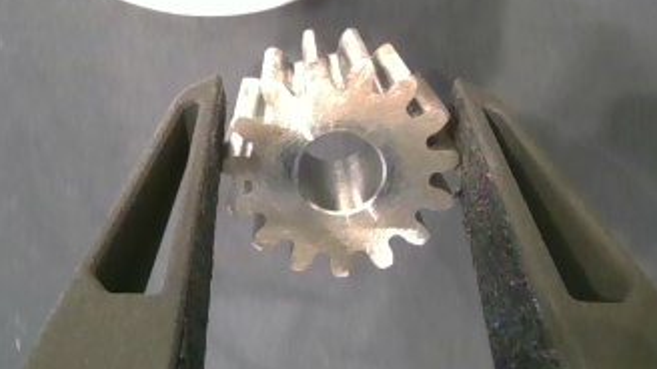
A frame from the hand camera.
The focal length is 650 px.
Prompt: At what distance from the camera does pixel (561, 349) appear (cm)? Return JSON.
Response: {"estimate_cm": 7.5}

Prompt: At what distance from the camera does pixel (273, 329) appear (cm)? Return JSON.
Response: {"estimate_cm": 20.5}

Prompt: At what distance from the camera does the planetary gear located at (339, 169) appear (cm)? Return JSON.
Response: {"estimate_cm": 12.7}

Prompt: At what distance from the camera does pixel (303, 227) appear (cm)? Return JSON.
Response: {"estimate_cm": 11.8}

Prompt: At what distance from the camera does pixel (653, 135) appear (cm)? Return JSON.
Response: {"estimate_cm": 18.7}

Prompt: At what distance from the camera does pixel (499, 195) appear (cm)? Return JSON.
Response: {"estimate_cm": 9.5}

